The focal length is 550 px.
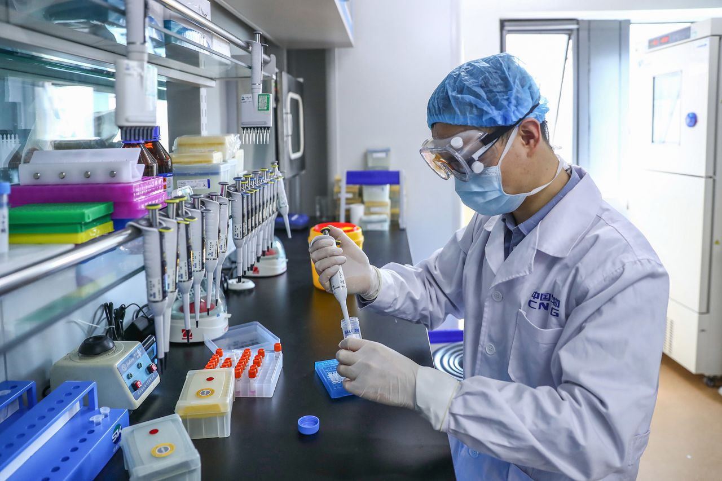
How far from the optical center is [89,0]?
0.97 meters

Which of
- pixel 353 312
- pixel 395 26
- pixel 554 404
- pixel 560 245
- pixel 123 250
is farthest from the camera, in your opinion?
pixel 395 26

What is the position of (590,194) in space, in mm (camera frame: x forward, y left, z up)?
(1279, -532, 106)

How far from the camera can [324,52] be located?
3.65 metres

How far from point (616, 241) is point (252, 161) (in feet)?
6.39

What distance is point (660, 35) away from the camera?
377 centimetres

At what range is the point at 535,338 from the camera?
47.1 inches

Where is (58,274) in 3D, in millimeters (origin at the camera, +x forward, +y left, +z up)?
(1412, 773, -88)

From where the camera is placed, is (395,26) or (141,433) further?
(395,26)

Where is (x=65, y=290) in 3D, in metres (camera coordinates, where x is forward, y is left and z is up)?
(1.44, 0.77, -0.13)

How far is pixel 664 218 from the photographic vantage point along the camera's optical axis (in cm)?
378

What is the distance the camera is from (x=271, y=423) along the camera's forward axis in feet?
3.97

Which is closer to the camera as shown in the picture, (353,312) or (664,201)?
(353,312)

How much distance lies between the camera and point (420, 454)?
109 cm

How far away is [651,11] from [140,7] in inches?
150

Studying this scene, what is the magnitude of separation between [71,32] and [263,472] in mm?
1023

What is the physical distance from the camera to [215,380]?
1.22 metres

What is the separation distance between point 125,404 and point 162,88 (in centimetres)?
122

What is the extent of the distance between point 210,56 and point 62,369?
960 mm

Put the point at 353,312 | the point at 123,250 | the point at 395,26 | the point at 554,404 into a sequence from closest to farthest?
the point at 554,404 < the point at 123,250 < the point at 353,312 < the point at 395,26

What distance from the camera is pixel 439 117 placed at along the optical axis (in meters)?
1.32

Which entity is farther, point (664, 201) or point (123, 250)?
point (664, 201)

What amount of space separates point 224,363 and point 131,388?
8.8 inches
